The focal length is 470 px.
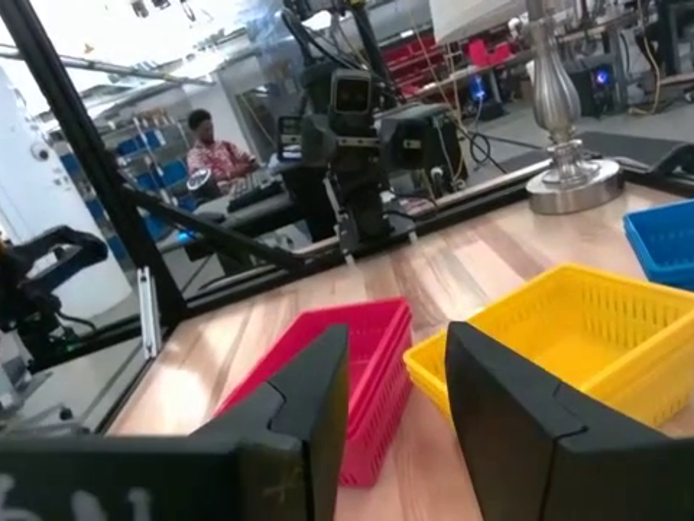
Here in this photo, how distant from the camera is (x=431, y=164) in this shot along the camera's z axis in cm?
59.7

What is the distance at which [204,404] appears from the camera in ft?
1.69

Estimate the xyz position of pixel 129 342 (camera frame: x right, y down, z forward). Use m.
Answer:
(-0.368, 0.138, 0.794)

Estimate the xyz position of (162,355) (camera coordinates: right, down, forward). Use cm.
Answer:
(-27.2, 14.0, 69.4)

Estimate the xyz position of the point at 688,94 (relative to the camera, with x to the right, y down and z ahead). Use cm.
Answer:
(261.3, -126.5, 354.8)

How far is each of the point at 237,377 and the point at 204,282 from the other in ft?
1.25

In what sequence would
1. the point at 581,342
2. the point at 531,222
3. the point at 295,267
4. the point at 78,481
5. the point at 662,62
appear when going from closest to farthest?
the point at 78,481 → the point at 581,342 → the point at 531,222 → the point at 295,267 → the point at 662,62

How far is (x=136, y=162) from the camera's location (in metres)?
3.88

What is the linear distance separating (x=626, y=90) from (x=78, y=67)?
436.7cm

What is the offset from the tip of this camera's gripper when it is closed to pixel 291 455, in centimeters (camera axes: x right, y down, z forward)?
(-1.8, 0.4, -5.3)

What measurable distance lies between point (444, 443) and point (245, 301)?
51.0 cm

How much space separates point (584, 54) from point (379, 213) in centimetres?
380.6

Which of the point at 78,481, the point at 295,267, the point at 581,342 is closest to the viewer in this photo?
the point at 78,481

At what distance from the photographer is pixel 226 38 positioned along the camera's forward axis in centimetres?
388.8

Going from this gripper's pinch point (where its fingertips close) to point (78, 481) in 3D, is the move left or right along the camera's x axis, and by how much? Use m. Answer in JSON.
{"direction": "left", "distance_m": 0.032}

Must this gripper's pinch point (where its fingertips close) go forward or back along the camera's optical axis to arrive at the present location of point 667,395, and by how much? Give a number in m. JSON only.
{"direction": "forward", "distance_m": 0.164}

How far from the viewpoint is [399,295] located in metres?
0.59

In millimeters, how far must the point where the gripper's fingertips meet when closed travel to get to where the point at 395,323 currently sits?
270

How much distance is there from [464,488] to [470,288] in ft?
0.91

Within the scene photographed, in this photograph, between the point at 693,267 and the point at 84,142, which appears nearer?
the point at 693,267

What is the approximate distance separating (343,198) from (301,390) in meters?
0.67

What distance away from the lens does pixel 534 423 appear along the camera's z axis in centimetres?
6.8

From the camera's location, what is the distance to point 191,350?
2.201ft

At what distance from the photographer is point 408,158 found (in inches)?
22.82

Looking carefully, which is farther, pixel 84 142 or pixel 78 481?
pixel 84 142

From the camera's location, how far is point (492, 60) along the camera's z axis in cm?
358.1
